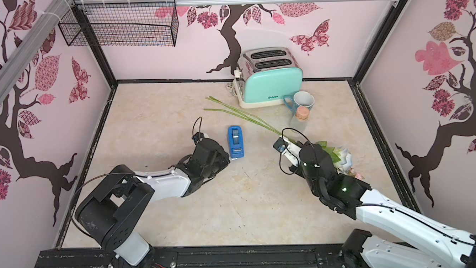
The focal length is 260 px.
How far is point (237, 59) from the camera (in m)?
1.100
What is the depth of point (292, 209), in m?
0.861
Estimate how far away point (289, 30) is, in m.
1.093
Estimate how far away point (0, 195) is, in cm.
65.0
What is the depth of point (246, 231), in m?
0.815
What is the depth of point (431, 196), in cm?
85.8
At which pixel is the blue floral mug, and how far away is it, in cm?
(304, 98), 105.8 cm
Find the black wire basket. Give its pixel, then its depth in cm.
(111, 19), 96.3 cm
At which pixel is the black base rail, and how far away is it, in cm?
(316, 263), 75.4 cm
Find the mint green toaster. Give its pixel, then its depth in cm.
(263, 76), 100.4 cm
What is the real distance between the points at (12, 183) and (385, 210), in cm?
89.7
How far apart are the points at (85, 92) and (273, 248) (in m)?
0.904
